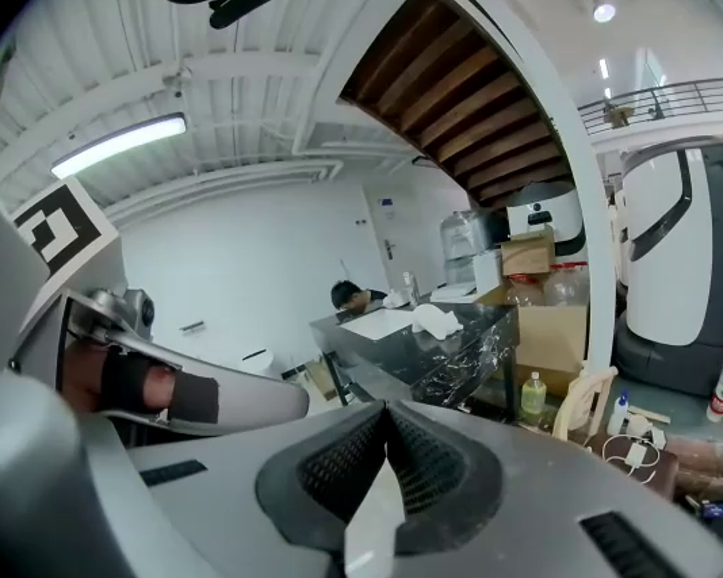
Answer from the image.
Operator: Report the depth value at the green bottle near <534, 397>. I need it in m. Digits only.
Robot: 0.625
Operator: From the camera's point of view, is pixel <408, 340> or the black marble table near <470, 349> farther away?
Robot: pixel <408, 340>
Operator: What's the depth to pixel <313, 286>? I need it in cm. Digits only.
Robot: 278.3
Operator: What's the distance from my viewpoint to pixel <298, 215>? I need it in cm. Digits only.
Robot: 273.8
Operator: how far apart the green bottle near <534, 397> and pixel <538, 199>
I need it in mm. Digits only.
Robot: 1213
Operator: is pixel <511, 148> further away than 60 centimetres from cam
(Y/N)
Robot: Y.
